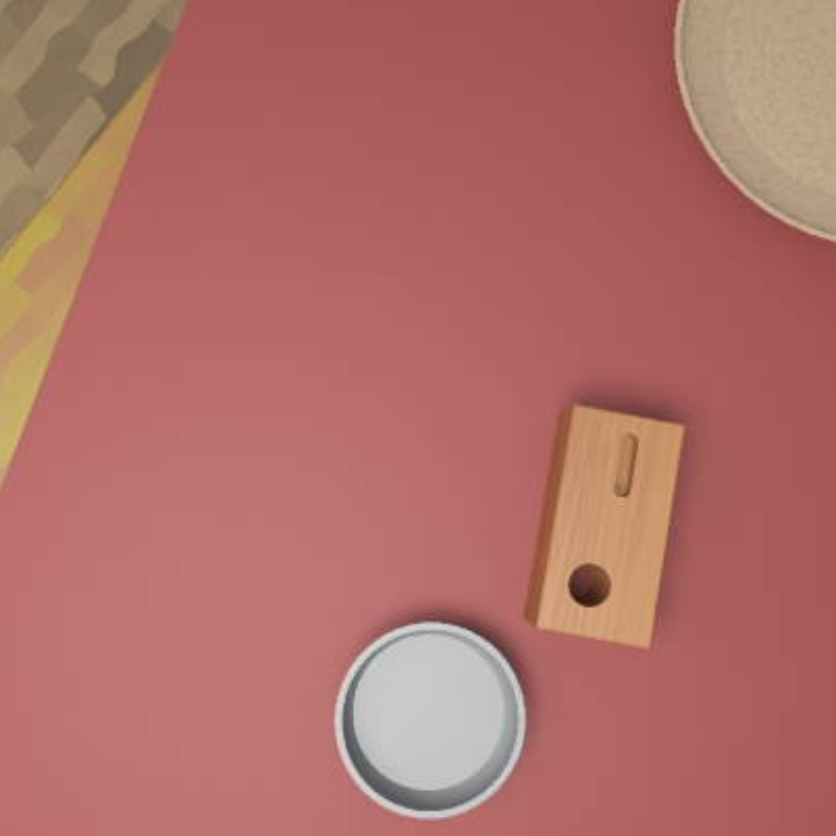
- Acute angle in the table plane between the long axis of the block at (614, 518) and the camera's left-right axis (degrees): 79
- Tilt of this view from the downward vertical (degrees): 6
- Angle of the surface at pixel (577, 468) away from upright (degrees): 89
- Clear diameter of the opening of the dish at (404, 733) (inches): 2
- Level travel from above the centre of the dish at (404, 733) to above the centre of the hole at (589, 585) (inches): 3
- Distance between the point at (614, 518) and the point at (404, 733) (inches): 4
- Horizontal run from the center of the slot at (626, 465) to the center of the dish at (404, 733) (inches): 4
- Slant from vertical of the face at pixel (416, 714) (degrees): 90
